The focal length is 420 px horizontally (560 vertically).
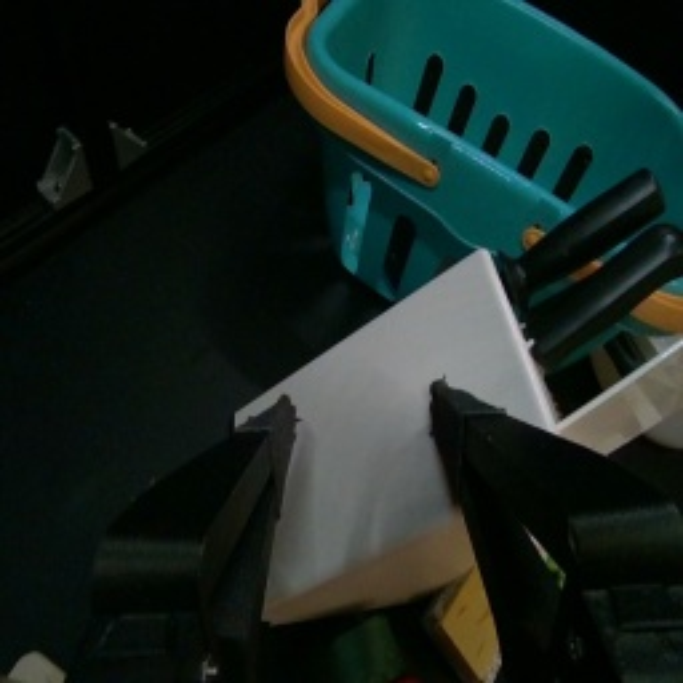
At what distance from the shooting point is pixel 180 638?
69mm

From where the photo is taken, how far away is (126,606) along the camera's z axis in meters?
0.070

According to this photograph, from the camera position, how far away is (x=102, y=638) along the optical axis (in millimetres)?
70

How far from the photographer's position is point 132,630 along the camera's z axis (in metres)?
0.070

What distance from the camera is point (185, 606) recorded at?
7.0cm

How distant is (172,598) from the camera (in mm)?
70

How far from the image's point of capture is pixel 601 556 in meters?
0.069
